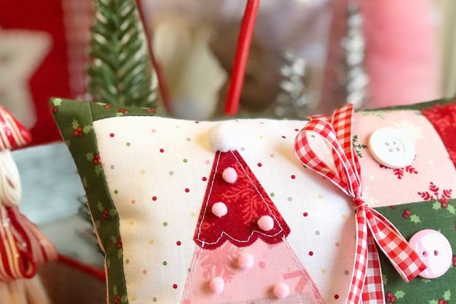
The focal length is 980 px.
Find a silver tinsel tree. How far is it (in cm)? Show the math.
Pixel: (353, 62)
Opposite edges: (353, 3), (355, 107)
Apparent size = sqrt((355 - 353)^2 + (107 - 3)^2) = 104 px
Physical size: about 6.2 cm
Depth = focal length * physical size / apparent size = 980 * 6.2 / 104 = 58.4 cm
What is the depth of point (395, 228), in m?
0.402
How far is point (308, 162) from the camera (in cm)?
39.7
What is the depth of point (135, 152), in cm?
39.0
